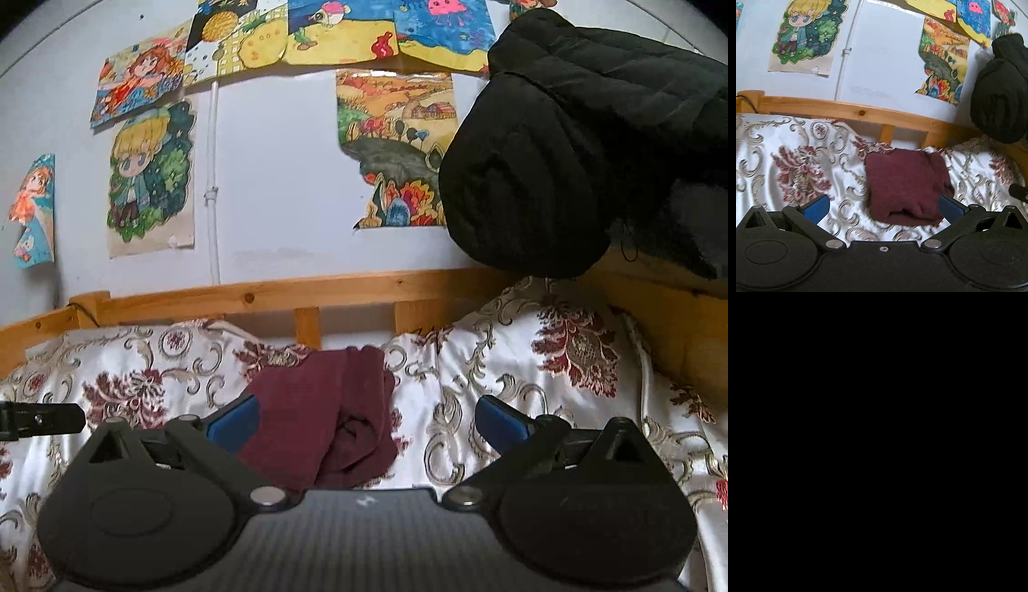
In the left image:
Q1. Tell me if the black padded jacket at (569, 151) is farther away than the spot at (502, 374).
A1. No.

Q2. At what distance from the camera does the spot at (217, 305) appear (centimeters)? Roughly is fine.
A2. 63 centimetres.

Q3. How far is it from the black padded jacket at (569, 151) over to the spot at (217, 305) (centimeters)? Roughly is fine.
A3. 65 centimetres.

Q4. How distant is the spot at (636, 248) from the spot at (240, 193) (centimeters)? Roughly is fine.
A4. 76 centimetres.

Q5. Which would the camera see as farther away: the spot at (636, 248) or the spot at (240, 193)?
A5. The spot at (240, 193).

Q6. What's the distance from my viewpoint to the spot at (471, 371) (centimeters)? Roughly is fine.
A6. 48 centimetres.

